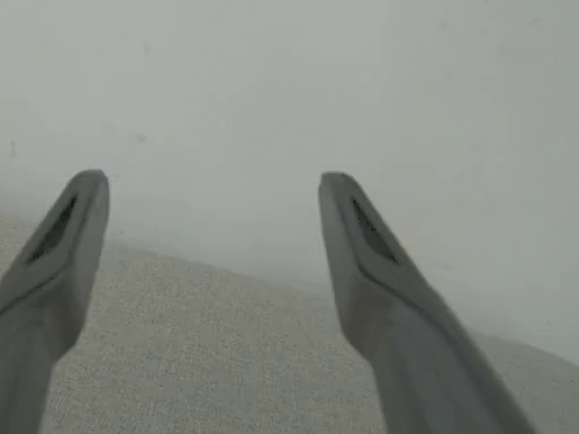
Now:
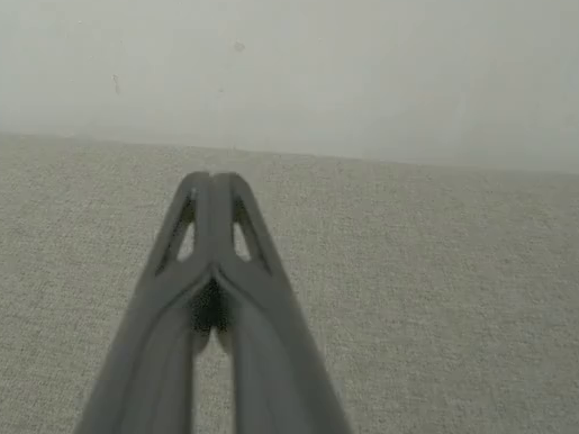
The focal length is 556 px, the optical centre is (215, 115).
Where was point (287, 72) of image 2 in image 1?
[183, 170]
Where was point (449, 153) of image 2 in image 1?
[323, 274]
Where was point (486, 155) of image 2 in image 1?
hidden
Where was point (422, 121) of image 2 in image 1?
[303, 240]
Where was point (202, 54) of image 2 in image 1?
[104, 137]
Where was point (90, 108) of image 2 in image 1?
out of view
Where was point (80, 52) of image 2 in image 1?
out of view
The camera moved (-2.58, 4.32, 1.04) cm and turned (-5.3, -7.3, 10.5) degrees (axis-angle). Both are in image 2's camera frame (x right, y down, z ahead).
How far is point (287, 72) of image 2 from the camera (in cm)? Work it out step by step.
Same point in image 1: (183, 170)
Lens distortion: small
With the camera's turn undone = (183, 170) rotated by (5.3, 7.3, -10.5) degrees = (259, 117)
Shift in y = 117 - 72 = 45 px
Pixels from centre = 117 - 115 = 2 px
Depth = (focal length × move down - pixels from centre × move ahead) / shift = (556 × 4.32 - 2 × 1.04) / 45 = (2401.92 - 2.08) / 45 = 2399.84 / 45 = 53.3 cm
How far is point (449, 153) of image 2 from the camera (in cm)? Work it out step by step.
Same point in image 1: (323, 274)
Lens distortion: small
With the camera's turn undone = (323, 274) rotated by (5.3, 7.3, -10.5) degrees = (419, 196)
Shift in y = 196 - 153 = 43 px
Pixels from centre = 196 - 115 = 81 px
Depth = (focal length × move down - pixels from centre × move ahead) / shift = (556 × 4.32 - 81 × 1.04) / 43 = (2401.92 - 84.24) / 43 = 2317.68 / 43 = 53.9 cm
